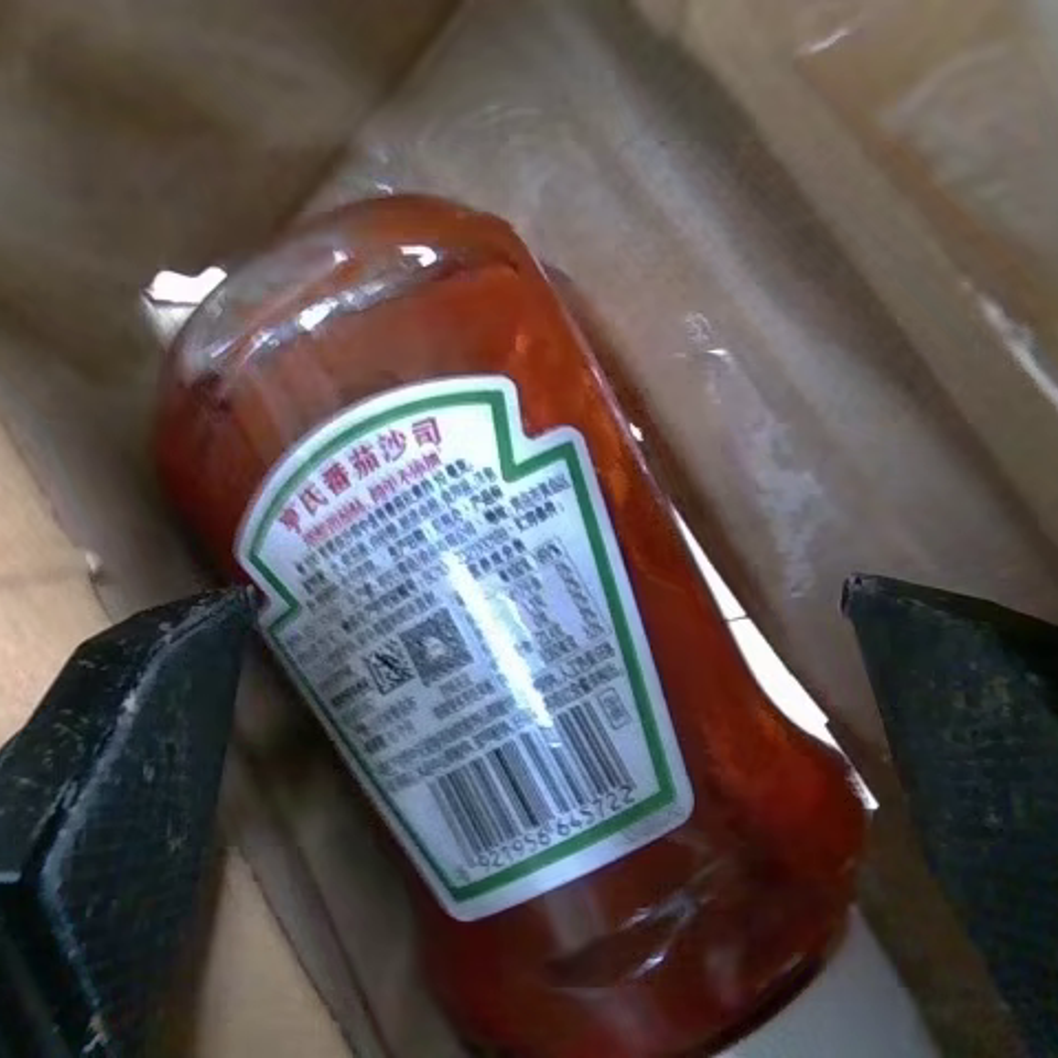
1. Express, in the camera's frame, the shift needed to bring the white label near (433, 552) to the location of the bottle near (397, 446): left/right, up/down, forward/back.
4 mm to the left, 12 mm up and 0 mm back.
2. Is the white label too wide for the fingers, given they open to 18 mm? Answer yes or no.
Yes.
